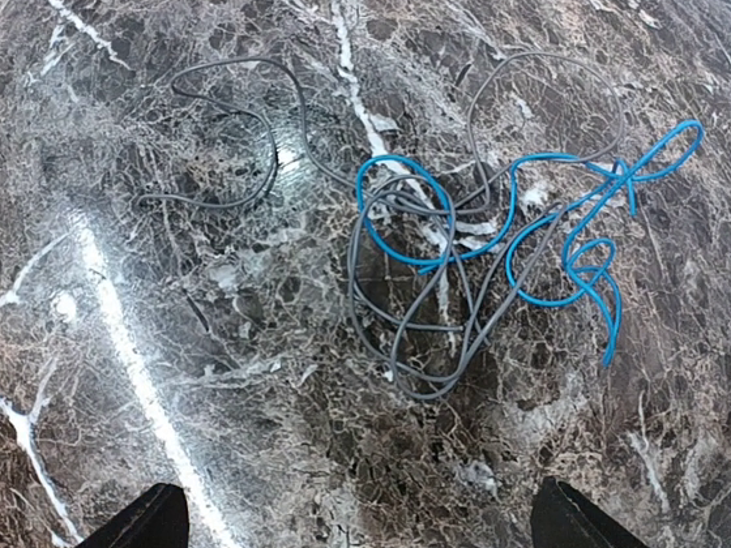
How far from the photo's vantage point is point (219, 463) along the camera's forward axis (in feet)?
0.533

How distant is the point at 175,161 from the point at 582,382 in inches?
8.06

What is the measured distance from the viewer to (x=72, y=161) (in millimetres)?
194

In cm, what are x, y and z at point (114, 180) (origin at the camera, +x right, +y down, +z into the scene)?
(-12.1, -4.6, 19.0)

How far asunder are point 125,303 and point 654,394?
237 millimetres

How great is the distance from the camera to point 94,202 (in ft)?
0.616

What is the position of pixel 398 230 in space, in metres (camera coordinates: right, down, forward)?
(0.014, -0.018, 0.182)

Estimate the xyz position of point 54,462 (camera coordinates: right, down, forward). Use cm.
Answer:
(-14.6, 8.7, 16.1)

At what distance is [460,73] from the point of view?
0.199m

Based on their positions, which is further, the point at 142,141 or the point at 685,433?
the point at 142,141

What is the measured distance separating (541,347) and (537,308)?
0.053ft

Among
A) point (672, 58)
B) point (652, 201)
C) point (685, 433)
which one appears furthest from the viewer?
point (672, 58)

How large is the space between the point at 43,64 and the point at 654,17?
15.20 inches

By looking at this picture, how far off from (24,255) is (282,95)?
155 mm

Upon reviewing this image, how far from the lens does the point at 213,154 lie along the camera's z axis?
0.628ft

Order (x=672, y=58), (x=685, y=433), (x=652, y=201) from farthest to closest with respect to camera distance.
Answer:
(x=672, y=58) > (x=652, y=201) > (x=685, y=433)

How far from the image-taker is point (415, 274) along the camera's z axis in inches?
7.01

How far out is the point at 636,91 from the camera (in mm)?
198

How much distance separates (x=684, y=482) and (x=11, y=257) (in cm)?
35.1

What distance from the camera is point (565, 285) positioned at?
0.176m

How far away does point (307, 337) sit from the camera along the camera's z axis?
0.568 feet

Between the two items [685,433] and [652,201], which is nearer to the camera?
[685,433]

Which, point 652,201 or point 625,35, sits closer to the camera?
point 652,201
